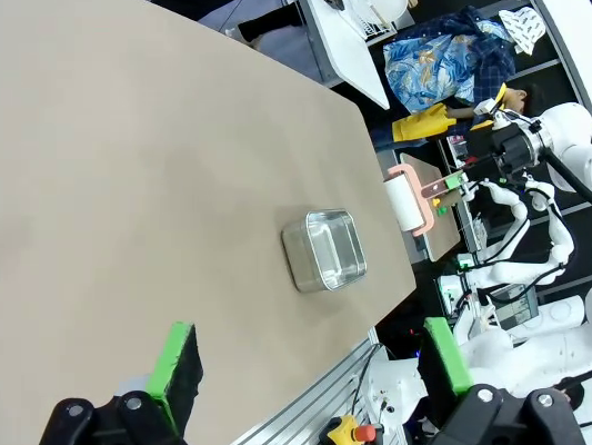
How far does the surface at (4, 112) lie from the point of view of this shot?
28.9 centimetres.
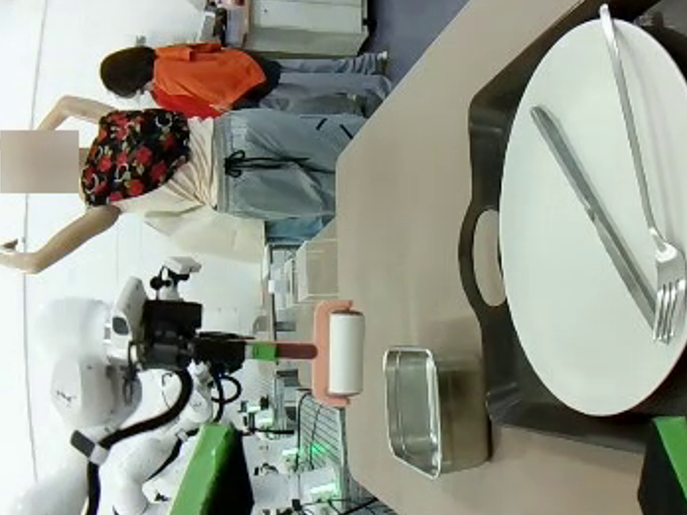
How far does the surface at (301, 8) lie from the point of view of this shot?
421.1 centimetres.
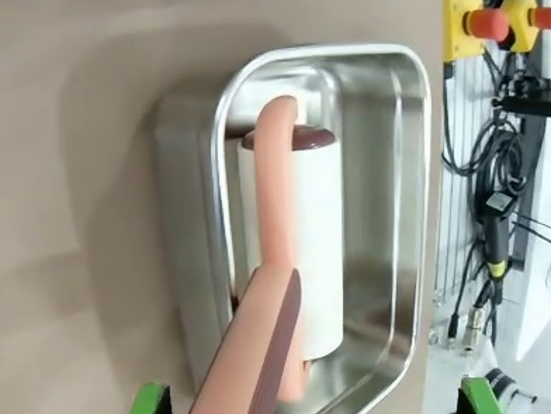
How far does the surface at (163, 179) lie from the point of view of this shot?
20.2 centimetres.
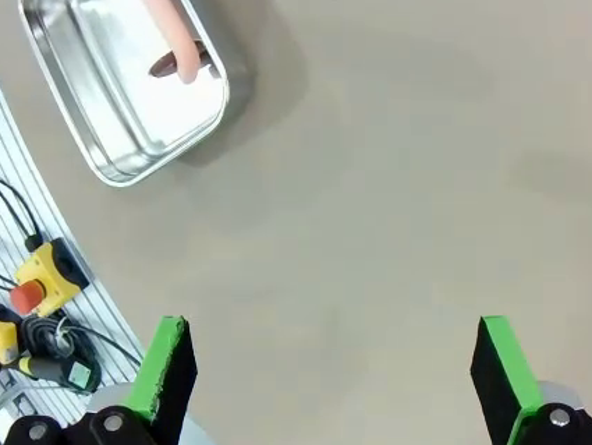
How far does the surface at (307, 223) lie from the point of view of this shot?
35.9 centimetres.
